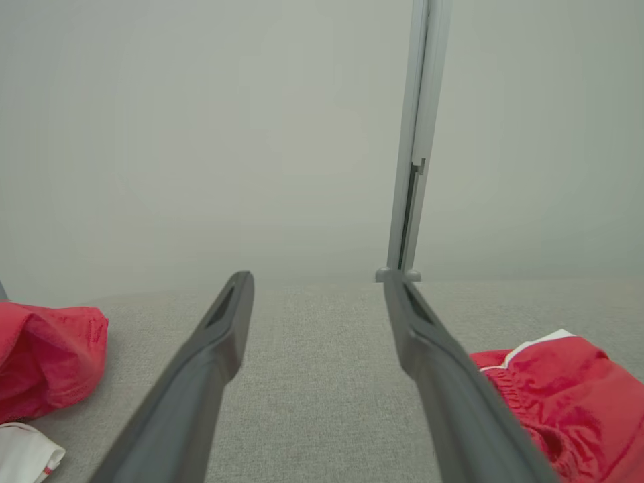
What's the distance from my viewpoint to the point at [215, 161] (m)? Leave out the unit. 0.697
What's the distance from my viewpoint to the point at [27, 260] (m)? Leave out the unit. 0.759
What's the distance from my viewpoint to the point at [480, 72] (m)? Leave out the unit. 0.638
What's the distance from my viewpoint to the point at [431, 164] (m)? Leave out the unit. 0.706
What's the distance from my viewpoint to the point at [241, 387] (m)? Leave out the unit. 0.289
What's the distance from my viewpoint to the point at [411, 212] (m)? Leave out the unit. 0.753
